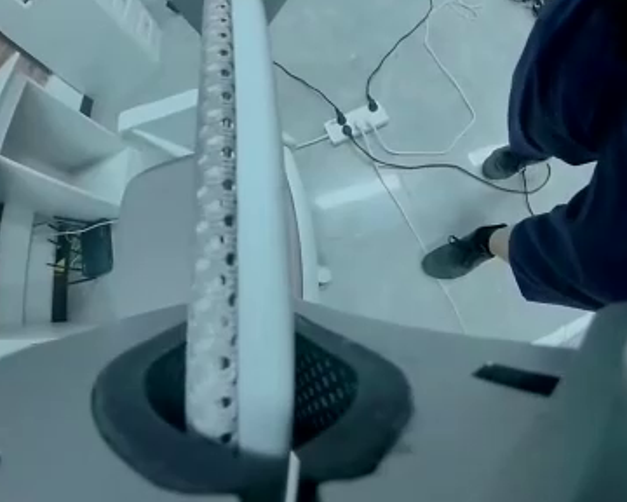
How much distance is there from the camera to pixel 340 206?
87.7cm

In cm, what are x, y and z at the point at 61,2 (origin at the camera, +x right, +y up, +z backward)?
(-106.1, 103.9, -44.7)

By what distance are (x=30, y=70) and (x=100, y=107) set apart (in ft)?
1.62

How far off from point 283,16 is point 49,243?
1.66 m

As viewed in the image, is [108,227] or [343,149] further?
[108,227]

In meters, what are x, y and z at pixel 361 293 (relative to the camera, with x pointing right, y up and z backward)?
(0.144, -0.129, -0.846)

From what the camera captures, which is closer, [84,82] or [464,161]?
[464,161]

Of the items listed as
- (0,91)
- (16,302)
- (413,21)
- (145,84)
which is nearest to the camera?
(0,91)

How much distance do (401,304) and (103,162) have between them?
136.1 cm

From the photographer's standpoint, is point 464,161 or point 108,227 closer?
point 464,161

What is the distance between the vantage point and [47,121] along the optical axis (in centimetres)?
57.8

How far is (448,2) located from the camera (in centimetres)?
86.8

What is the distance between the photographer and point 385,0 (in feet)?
2.98

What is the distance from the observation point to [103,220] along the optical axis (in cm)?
97.6

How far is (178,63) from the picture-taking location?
1038 millimetres

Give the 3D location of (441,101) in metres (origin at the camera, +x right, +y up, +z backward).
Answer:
(0.495, 0.496, -0.855)

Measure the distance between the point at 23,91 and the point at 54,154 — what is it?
18.18 inches

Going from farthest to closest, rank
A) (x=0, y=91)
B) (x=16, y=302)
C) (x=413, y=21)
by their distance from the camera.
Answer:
(x=413, y=21), (x=16, y=302), (x=0, y=91)

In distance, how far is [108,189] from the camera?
928mm

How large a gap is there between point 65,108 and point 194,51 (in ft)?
2.66

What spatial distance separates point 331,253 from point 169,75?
123.4 cm

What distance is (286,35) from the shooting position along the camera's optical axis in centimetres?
96.0

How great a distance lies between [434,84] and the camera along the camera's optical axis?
2.822 feet
